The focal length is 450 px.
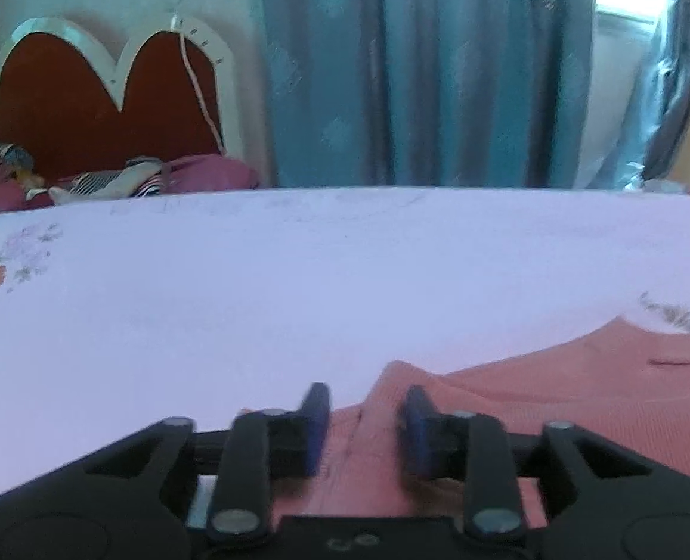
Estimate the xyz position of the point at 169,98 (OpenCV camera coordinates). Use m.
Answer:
(-0.513, -0.526, 1.143)

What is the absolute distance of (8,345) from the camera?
232 millimetres

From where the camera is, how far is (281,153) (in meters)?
1.177

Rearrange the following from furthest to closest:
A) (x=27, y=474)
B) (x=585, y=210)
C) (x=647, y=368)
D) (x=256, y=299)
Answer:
1. (x=585, y=210)
2. (x=256, y=299)
3. (x=647, y=368)
4. (x=27, y=474)

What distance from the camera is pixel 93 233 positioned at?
0.356 meters

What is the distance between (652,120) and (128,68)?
149.8 centimetres

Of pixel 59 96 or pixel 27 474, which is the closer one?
pixel 27 474

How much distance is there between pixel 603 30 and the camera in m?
0.934

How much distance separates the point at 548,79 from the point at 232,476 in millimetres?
1167

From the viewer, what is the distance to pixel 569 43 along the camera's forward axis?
870 millimetres

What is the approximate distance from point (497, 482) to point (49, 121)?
1.623 metres

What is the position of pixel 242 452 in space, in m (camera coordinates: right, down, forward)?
(-0.021, 0.035, 0.085)

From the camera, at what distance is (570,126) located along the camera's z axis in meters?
0.980

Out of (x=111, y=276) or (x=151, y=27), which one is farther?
(x=151, y=27)

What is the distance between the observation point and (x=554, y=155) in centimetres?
104.2

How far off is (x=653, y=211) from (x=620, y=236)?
0.074 meters

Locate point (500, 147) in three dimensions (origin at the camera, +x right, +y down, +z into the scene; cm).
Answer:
(40.9, -35.5, 109.3)

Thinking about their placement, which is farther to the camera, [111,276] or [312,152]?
[312,152]

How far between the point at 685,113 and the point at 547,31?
46.5cm

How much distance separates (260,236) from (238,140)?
1.006 meters

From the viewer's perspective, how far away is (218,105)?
1.152 metres

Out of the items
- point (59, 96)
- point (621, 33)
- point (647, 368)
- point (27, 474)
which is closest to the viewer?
point (27, 474)

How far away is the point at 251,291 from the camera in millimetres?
266
